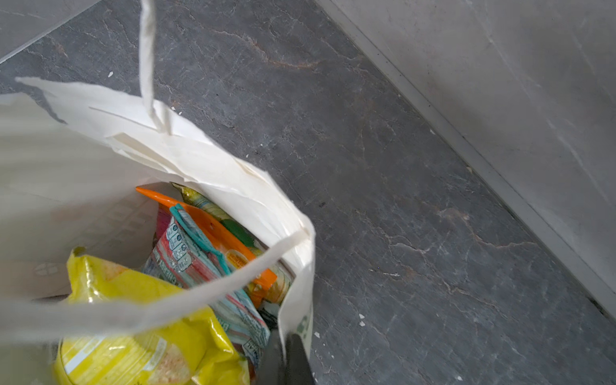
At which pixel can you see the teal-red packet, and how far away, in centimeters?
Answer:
[194, 259], 19 cm
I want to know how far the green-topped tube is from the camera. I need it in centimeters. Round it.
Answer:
not in this picture
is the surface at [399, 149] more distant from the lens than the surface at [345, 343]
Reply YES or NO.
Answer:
YES
